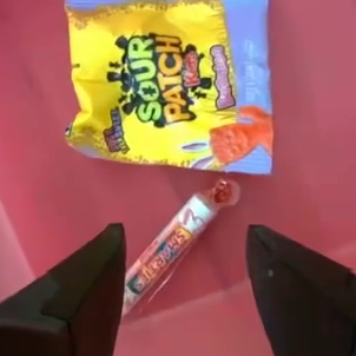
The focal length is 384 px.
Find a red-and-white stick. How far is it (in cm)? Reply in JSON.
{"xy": [167, 254], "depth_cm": 16.7}
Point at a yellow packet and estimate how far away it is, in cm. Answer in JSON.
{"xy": [167, 75], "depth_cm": 15.1}
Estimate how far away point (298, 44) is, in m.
0.156
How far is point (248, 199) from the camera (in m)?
0.166
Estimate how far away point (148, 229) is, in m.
0.175
